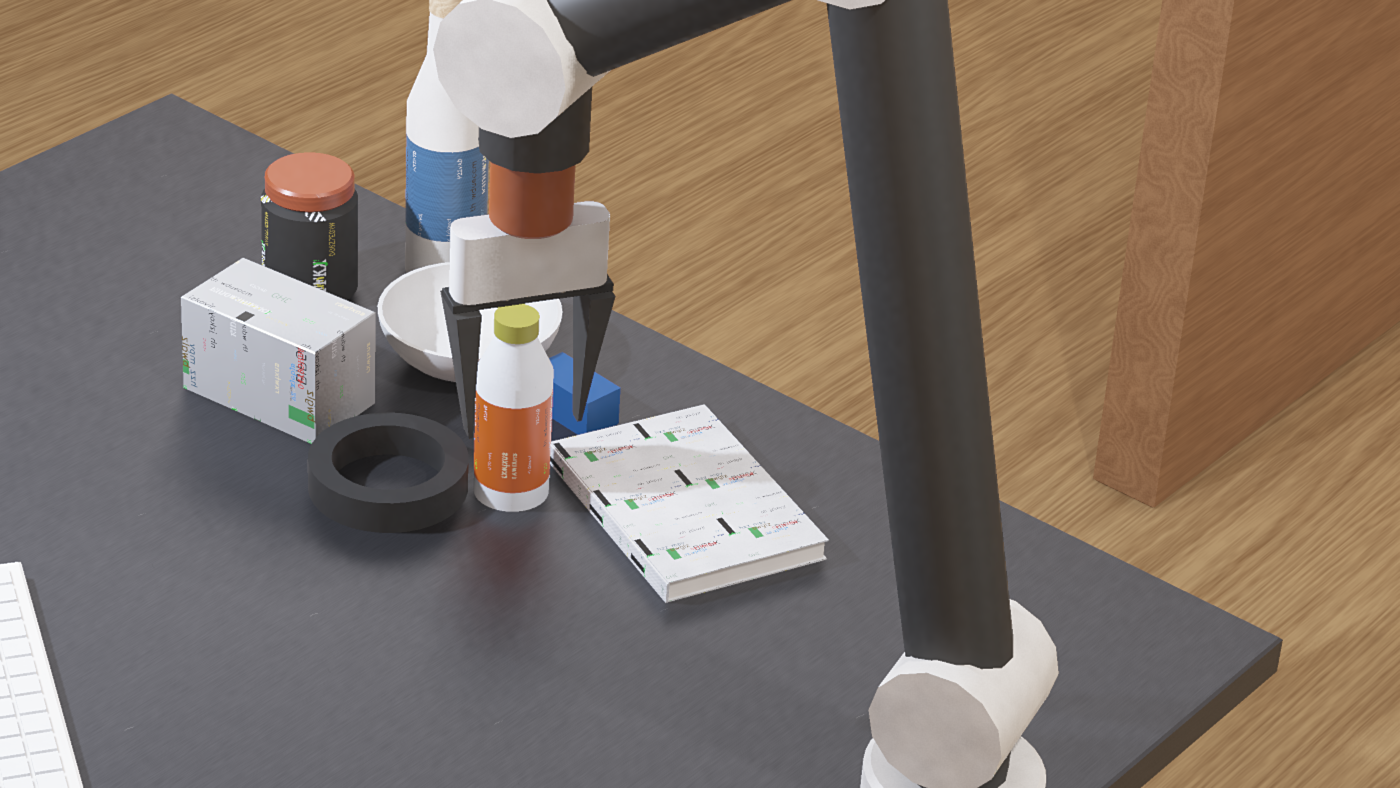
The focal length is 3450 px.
distance camera to the jar located at (311, 222) ... 2.45 m
distance camera to the box located at (278, 349) ... 2.34 m
distance camera to the point at (383, 489) ... 2.28 m
distance camera to the book located at (687, 502) ... 2.30 m
distance camera to the bottle located at (513, 414) ... 2.26 m
distance camera to the point at (686, 334) ... 3.83 m
